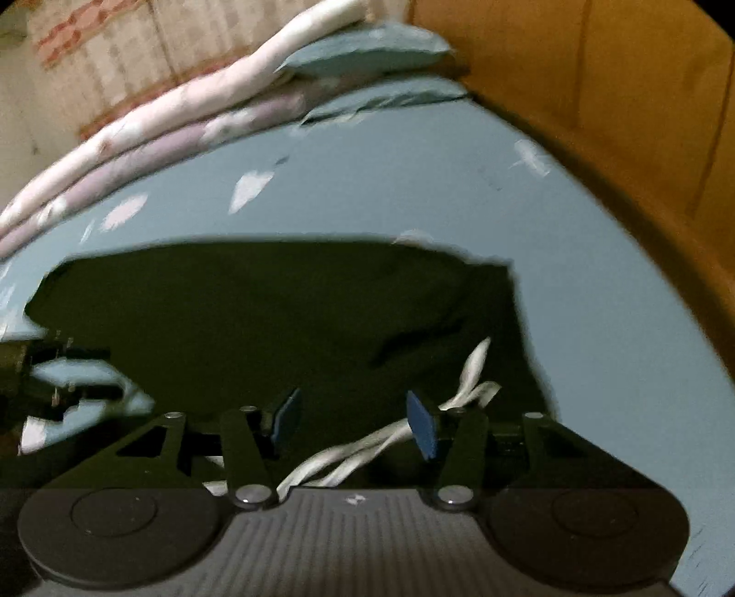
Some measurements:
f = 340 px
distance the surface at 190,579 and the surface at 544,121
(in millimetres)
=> 670
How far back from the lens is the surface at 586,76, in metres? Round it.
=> 0.33
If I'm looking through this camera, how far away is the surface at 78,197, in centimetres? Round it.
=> 81
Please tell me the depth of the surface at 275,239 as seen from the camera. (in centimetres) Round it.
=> 44
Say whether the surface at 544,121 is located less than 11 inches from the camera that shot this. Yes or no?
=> No.
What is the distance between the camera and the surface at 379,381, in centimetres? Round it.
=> 26
